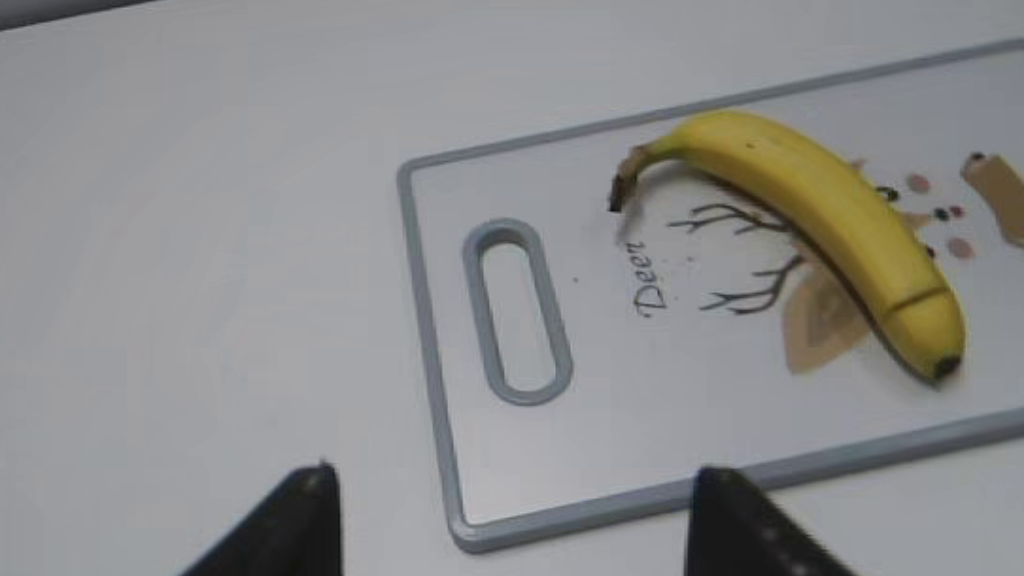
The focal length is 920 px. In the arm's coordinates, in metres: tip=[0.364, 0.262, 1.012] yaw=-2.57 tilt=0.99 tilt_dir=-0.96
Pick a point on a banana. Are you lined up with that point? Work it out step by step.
Banana: pixel (756, 155)
Spot straight below the gripper: below the image
Gap right in the image: about 0.108 m
Gap up in the image: about 0.271 m
Image right, in the arm's axes = (cos(yaw), sin(yaw)) = (cos(-2.57), sin(-2.57)) = (-0.841, -0.541)
Image up, in the arm's axes = (-sin(yaw), cos(yaw)) = (0.541, -0.841)
Move = gap right * image right + gap up * image up = 0.108 * (-0.841, -0.541) + 0.271 * (0.541, -0.841) = (0.056, -0.286) m
Target = tip + move = (0.364, 0.262) + (0.056, -0.286) = (0.420, -0.024) m
Distance to move = sqrt(0.056^2 + (-0.286)^2) = 0.291 m
Lined up (within 0.02 m)? 0.291 >= 0.02, so no
